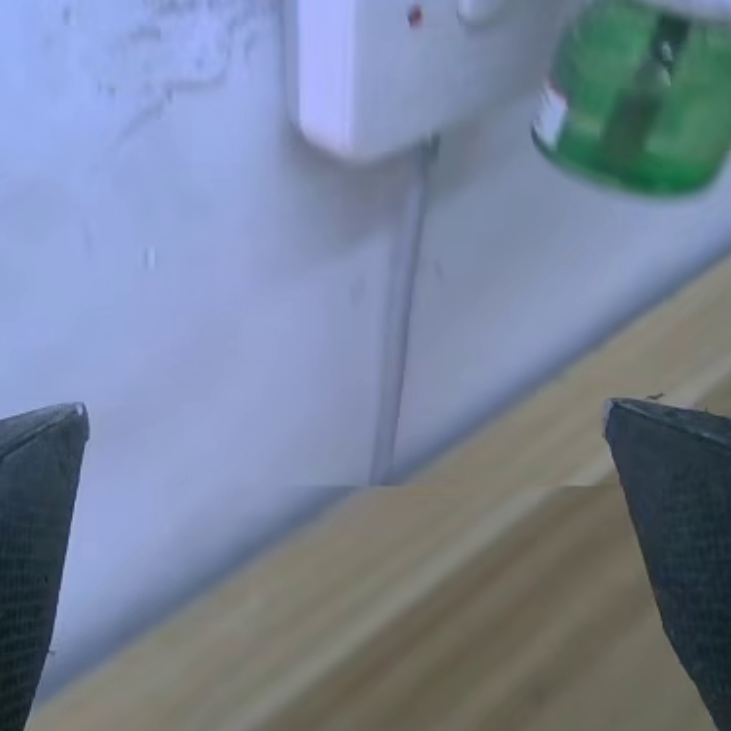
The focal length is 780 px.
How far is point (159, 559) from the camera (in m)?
0.31
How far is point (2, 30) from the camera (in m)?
0.17
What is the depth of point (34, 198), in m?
0.19
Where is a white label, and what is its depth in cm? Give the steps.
Position in the image: (545, 126)
Edge pixels: (543, 142), (558, 91)
Size in pixels = √((558 - 543)² + (142 - 91)²) = 53 px
True size ≈ 1.2 cm
Depth = focal length × true size / size in pixels = 780 × 1.2 / 53 = 17.7 cm
